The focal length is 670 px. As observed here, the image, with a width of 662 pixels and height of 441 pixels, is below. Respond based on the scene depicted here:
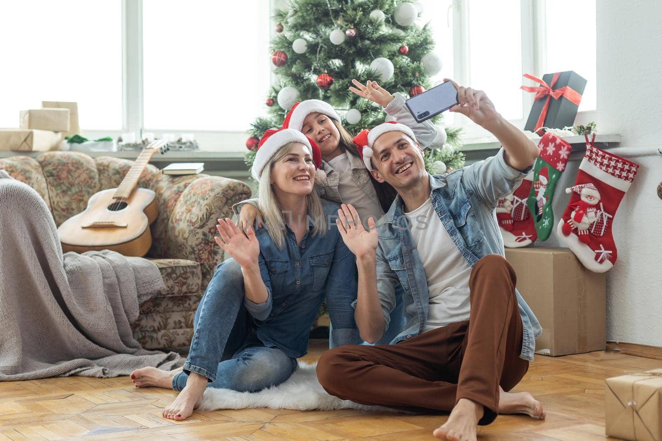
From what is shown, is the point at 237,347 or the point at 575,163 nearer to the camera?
the point at 237,347

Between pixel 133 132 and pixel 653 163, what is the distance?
8.92 ft

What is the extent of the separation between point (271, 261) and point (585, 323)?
138 cm

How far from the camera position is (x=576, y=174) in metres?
2.74

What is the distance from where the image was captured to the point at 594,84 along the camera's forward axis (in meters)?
2.89

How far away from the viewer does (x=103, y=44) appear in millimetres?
3846

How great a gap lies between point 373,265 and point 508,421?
0.47m

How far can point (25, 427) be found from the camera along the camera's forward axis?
1.50m

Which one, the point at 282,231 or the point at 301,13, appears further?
the point at 301,13

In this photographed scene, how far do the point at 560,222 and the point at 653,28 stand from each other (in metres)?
0.78

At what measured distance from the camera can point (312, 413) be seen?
162cm

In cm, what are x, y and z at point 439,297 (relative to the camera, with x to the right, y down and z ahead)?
(27, 19, 168)

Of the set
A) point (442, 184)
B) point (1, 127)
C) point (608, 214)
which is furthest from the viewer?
point (1, 127)

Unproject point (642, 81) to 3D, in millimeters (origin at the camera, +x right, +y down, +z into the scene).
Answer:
(1164, -520, 2506)

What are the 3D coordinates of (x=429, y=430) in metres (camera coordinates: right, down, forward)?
(0.21, 0.45, 1.44)

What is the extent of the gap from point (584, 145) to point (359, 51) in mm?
1030

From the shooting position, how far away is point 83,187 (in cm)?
300

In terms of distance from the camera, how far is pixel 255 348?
1.86m

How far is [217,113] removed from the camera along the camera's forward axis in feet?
13.4

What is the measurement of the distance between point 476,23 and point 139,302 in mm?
2345

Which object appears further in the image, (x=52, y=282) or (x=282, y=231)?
(x=52, y=282)

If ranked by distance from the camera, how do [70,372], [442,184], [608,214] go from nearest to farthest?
[442,184], [70,372], [608,214]

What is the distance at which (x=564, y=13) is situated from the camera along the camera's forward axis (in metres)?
3.04
